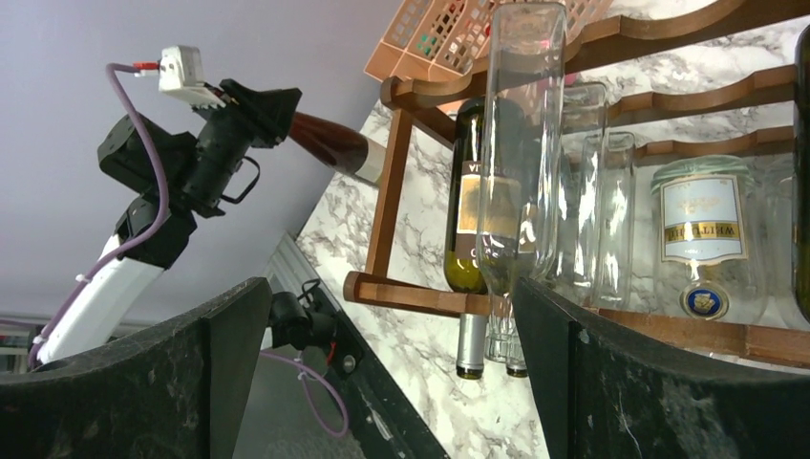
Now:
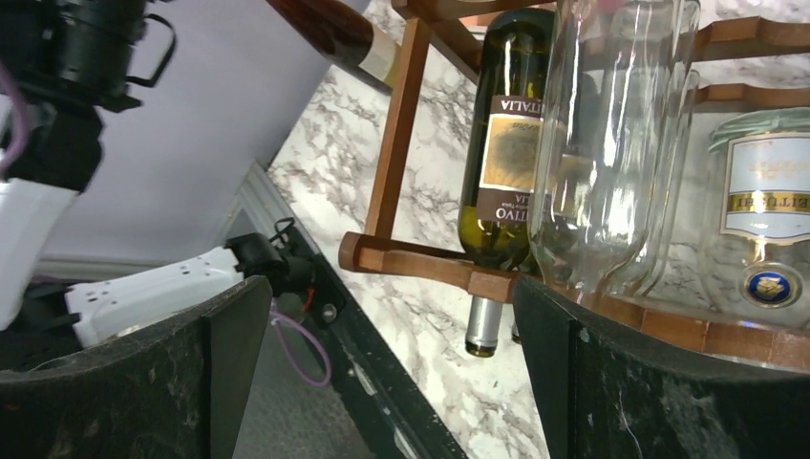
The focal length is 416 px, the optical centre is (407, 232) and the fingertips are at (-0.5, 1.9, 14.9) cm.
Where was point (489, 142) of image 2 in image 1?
[462, 197]
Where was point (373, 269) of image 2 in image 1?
[370, 299]
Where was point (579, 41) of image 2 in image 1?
[516, 116]
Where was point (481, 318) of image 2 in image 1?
[468, 343]
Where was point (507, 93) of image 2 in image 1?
[475, 159]
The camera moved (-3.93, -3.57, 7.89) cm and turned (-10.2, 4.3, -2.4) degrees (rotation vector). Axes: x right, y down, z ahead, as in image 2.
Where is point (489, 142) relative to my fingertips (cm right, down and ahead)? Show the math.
Same point in image 1: (462, 197)
Lens distortion: small
With the camera's turn undone = (462, 197) rotated by (10.2, -4.3, 2.4) degrees = (435, 123)
Parallax in x = 435 − 489 = -54 px
Pixels from centre = 435 − 407 = 28 px
Depth = (focal length × move right − pixels from centre × move ahead) ÷ parallax = (416 × (-3.93) − 28 × 7.89) ÷ (-54) = (-1634.88 − 220.92) ÷ (-54) = -1855.8 ÷ (-54) = 34.4 cm
Right of the camera = (x − centre x) × depth ÷ focal length = (489 − 407) × 34.4 ÷ 416 = 6.8 cm
Down from the camera = (y − centre y) × depth ÷ focal length = (142 − 232) × 34.4 ÷ 416 = -7.4 cm
Offset = (right, down, depth) − fingertips = (6.8, -7.4, 34.4) − (-0.5, 1.9, 14.9) = (7.3, -9.3, 19.5) cm
Is that point where the fingertips would close? no
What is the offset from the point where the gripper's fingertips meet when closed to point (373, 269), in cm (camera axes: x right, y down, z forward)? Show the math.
Same point in image 1: (370, 299)
Lens distortion: small
With the camera's turn undone = (370, 299) rotated by (10.2, -4.3, 2.4) degrees = (338, 222)
Parallax in y = 222 − 269 = -47 px
Pixels from centre = 222 − 232 = -10 px
Depth = (focal length × move down − pixels from centre × move ahead) ÷ parallax = (416 × (-3.57) − (-10) × 7.89) ÷ (-47) = (-1485.12 − (-78.9)) ÷ (-47) = -1406.22 ÷ (-47) = 29.9 cm
Right of the camera = (x − centre x) × depth ÷ focal length = (373 − 407) × 29.9 ÷ 416 = -2.4 cm
Down from the camera = (y − centre y) × depth ÷ focal length = (269 − 232) × 29.9 ÷ 416 = 2.7 cm
Offset = (right, down, depth) − fingertips = (-2.4, 2.7, 29.9) − (-0.5, 1.9, 14.9) = (-1.9, 0.8, 15.0) cm
Is that point where the fingertips would close? no
